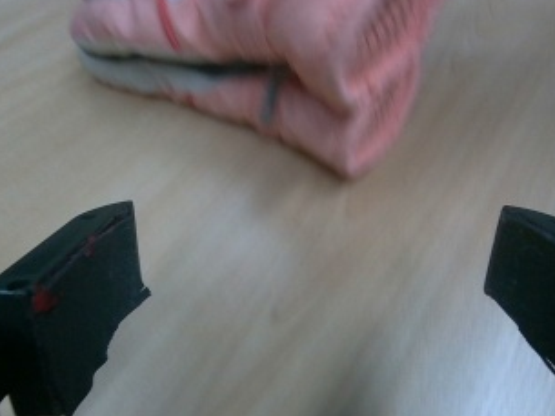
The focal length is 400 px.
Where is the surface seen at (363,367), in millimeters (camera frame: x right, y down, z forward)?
(31, 58, 142)

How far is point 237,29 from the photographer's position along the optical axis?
172mm

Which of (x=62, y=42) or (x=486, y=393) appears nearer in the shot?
(x=486, y=393)

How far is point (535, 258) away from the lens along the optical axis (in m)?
0.080

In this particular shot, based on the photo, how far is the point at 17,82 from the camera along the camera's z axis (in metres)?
0.247

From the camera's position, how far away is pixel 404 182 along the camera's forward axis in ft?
0.622

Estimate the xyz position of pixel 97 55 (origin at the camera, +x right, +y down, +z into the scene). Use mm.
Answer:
(-104, -89, 228)

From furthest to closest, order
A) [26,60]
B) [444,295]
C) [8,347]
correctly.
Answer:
[26,60], [444,295], [8,347]

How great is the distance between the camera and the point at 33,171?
0.203 meters

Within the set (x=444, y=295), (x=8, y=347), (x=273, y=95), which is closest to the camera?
(x=8, y=347)

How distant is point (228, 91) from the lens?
0.656 ft

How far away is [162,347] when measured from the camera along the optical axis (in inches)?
5.84

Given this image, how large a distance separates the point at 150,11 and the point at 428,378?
20.0 centimetres

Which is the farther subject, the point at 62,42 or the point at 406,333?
the point at 62,42

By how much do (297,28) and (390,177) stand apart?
3.26 inches

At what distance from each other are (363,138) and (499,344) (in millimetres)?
100

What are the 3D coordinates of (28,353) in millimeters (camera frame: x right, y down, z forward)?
(-39, 23, 61)

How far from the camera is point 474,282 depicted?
159mm

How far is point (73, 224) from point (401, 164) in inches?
6.16

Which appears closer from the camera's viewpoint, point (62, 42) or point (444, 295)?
point (444, 295)

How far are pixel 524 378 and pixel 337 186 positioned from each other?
10.5 cm

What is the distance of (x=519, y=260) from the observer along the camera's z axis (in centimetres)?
8.4

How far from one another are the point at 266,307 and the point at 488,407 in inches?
3.32
